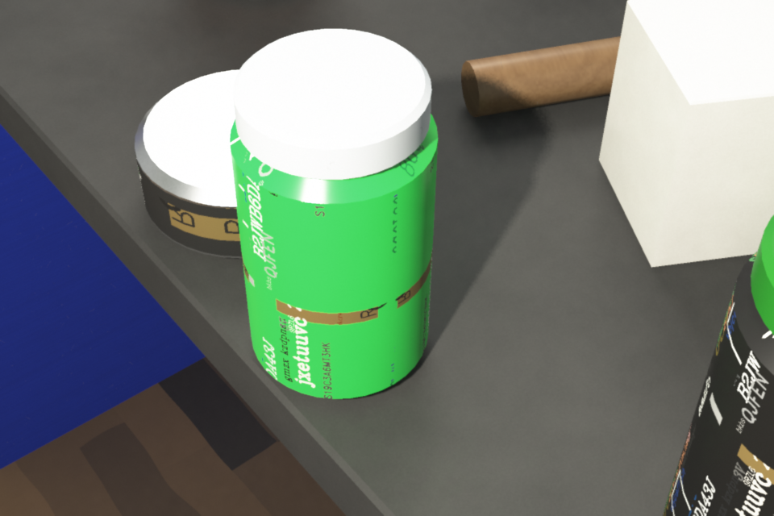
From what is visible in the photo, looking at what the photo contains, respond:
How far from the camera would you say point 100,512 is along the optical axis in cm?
117.1

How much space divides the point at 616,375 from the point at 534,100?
0.489ft

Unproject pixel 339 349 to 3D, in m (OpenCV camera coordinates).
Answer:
(-0.015, 0.030, 0.376)

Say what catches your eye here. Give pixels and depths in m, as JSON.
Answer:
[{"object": "jar", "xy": [335, 209], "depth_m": 0.332}]

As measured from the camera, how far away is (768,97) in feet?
1.301

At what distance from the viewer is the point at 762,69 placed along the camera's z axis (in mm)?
406

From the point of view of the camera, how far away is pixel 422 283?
0.379 meters

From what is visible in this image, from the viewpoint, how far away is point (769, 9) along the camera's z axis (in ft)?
1.424

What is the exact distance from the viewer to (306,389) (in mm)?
393

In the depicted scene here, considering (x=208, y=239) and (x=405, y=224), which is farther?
(x=208, y=239)

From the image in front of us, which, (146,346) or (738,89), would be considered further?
(146,346)

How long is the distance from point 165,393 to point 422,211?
97.7cm

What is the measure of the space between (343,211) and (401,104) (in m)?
0.035

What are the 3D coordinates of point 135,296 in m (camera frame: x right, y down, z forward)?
(-0.260, 0.040, 1.189)

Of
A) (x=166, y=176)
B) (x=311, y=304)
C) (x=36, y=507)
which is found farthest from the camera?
(x=36, y=507)

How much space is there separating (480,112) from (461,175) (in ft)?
0.115

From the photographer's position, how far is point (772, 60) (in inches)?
16.15

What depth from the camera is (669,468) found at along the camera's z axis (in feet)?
1.252
